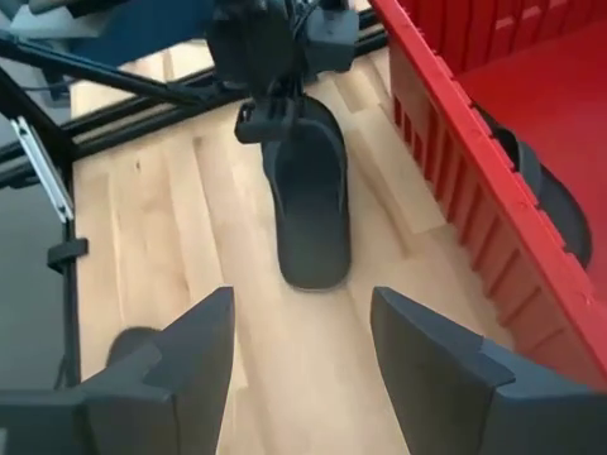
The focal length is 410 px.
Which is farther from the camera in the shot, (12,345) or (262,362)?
(12,345)

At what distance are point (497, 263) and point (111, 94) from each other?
25.28 inches

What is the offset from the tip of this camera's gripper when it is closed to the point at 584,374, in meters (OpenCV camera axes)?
(0.189, 0.081, 0.182)

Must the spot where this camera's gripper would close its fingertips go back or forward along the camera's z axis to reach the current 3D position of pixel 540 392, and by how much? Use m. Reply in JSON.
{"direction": "back", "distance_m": 0.051}

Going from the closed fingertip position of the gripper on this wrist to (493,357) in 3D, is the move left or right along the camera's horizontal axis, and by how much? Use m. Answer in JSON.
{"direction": "right", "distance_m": 0.030}

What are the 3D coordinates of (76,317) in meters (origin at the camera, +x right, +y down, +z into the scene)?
(-0.292, 0.116, 0.503)

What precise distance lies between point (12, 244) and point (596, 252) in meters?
1.97

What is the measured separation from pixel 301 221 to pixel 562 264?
294 mm

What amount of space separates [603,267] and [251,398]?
38.7cm

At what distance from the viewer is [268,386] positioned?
436 mm

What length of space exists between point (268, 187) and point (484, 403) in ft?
1.65

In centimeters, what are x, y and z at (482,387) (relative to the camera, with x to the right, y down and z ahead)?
(2.7, 2.4, 6.3)

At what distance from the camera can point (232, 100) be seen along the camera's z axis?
0.64 meters

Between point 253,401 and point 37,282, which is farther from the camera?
point 37,282

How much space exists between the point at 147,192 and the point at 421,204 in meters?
0.38

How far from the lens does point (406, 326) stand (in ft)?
0.28

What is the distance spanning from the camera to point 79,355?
1.572 feet

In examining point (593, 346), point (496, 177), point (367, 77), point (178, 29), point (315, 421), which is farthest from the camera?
point (178, 29)

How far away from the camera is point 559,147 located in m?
0.50

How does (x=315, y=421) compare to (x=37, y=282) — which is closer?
(x=315, y=421)

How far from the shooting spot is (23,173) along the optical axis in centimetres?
61.7

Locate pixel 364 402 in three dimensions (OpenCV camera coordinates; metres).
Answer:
(0.061, 0.177, 0.417)

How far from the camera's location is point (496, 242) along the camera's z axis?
37.4 cm

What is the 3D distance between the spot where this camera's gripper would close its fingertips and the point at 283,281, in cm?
38.3

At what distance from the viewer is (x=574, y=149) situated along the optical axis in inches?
19.61

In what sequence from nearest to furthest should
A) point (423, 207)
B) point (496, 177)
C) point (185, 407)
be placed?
point (185, 407) → point (496, 177) → point (423, 207)

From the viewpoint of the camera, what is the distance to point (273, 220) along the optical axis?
528 mm
